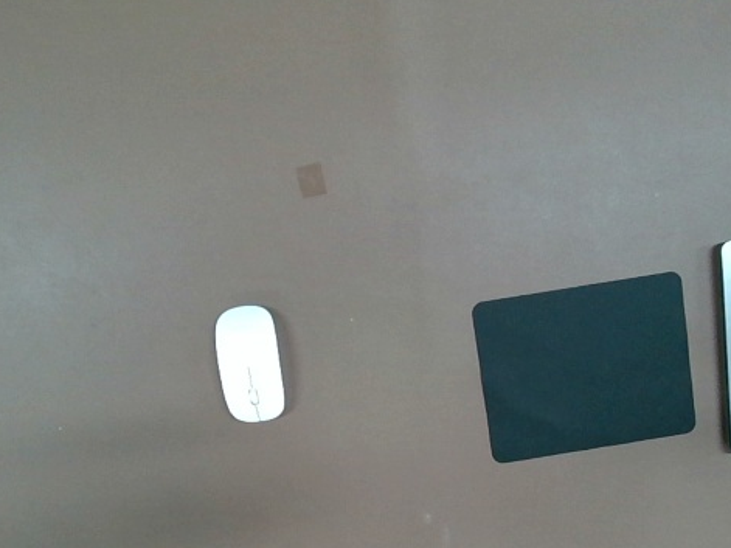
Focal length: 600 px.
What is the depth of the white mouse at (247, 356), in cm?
58.4
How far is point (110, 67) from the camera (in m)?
0.551
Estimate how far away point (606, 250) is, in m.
0.578
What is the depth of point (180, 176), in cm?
56.4
